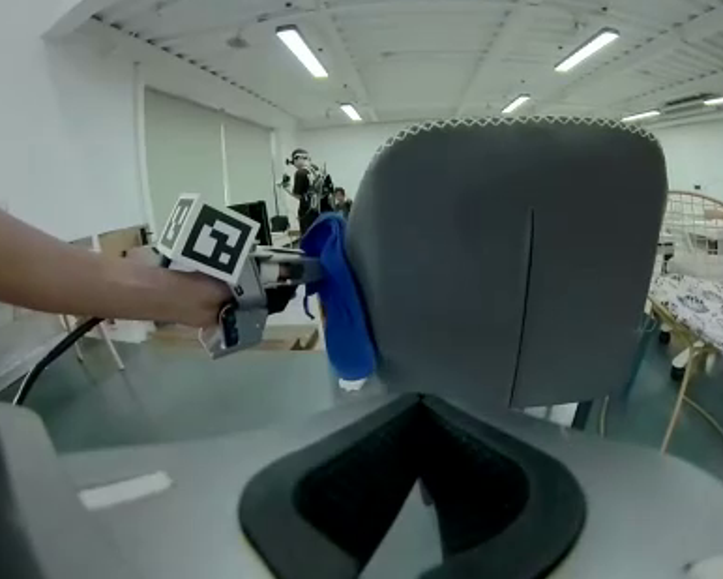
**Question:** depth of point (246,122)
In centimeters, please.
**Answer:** approx. 458.2cm

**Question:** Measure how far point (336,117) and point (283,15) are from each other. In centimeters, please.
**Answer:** approx. 311.7cm

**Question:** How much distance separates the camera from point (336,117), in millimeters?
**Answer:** approx. 4967mm

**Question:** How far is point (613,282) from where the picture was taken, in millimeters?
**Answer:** approx. 231mm

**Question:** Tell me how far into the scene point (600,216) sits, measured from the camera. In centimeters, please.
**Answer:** approx. 19.9cm

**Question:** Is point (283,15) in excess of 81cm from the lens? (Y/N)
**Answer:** Y

